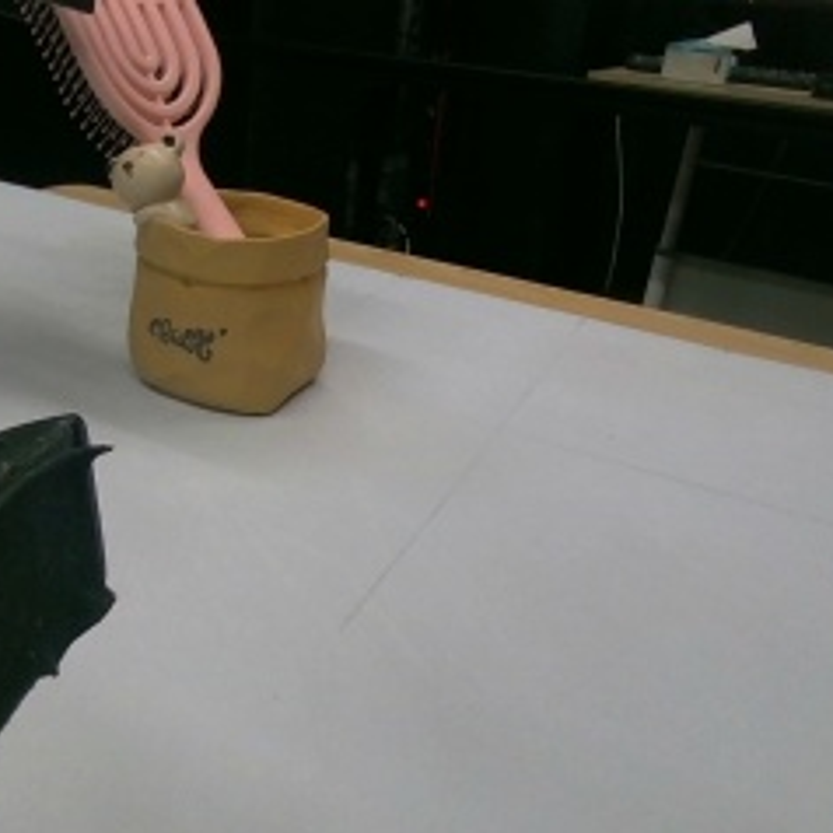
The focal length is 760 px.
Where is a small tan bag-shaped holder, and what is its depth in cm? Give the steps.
Pixel: (225, 334)
Edge pixels: (134, 298), (320, 305)
Apparent size = √((320 - 134)² + (305 - 298)²) = 186 px
Actual size ≈ 7.6 cm
Distance = focal length × actual size / apparent size = 760 × 7.6 / 186 = 31.1 cm
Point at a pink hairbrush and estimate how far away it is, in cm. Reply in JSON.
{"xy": [134, 57], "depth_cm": 30.4}
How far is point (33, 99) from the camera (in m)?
1.365
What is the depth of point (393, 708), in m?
0.195
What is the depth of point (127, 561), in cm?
23.6
